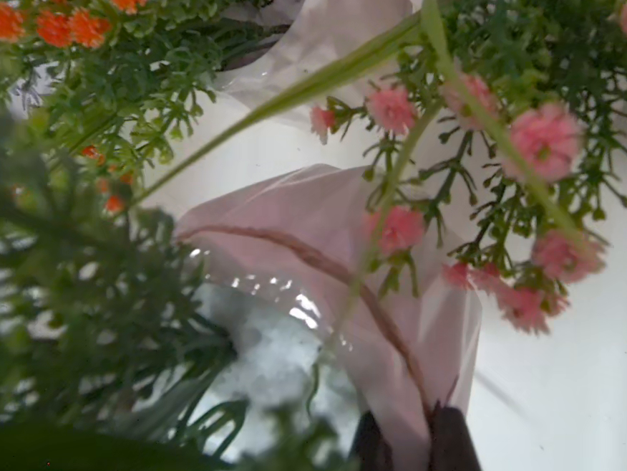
further back: the surface at (80, 5) or the surface at (586, 411) = The surface at (586, 411).
the surface at (152, 105) distance from the surface at (80, 5) = 0.04 meters.
depth of the surface at (48, 16) = 0.16 meters.
distance from the surface at (114, 68) to the surface at (586, 411) = 0.22 meters.
the surface at (114, 68) observed depth = 0.18 meters.
